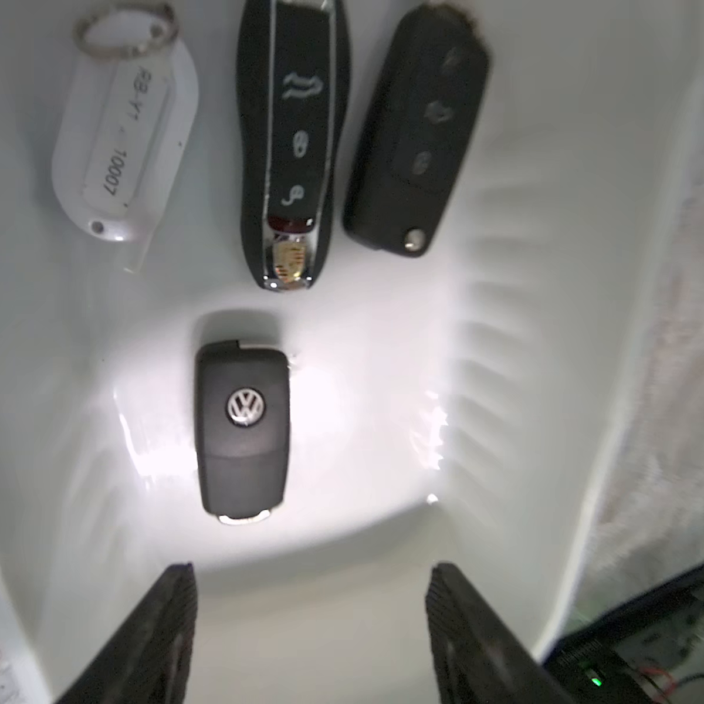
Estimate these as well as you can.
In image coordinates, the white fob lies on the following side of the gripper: left.
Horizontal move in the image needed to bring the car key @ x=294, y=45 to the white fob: left.
